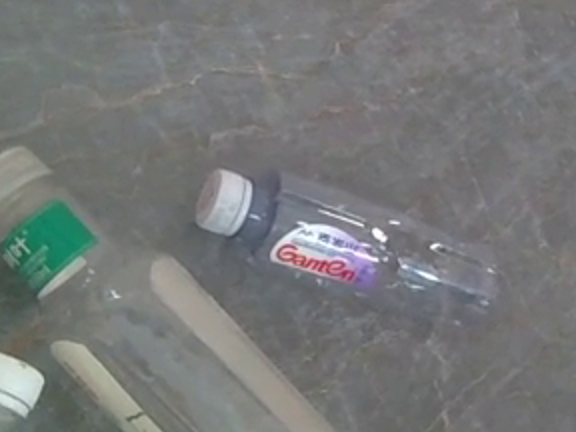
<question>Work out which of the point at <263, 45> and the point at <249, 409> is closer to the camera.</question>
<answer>the point at <249, 409></answer>
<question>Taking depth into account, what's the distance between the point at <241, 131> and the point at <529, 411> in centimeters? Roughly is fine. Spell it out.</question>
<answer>twenty-six centimetres</answer>
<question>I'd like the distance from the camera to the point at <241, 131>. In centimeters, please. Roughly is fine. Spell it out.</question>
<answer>forty-seven centimetres</answer>
